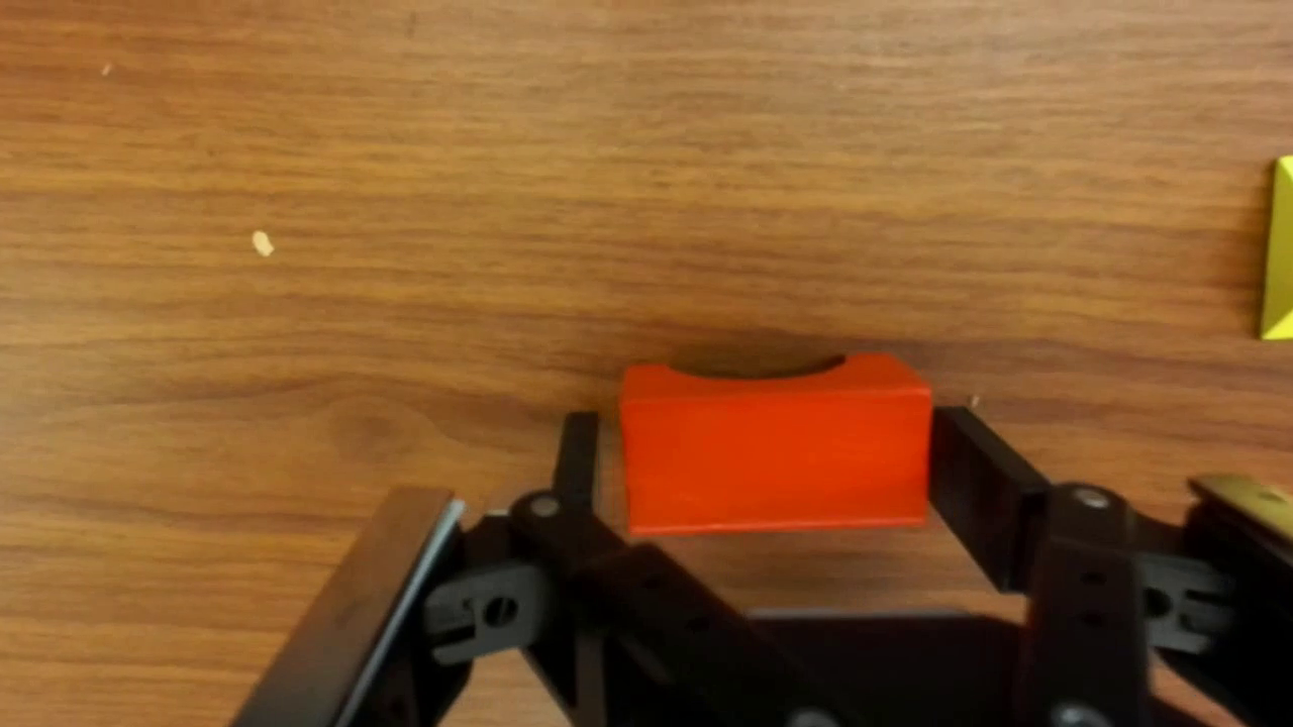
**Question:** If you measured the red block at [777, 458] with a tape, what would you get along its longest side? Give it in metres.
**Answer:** That's around 0.06 m.

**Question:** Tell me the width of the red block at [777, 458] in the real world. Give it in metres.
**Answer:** Maybe 0.03 m.

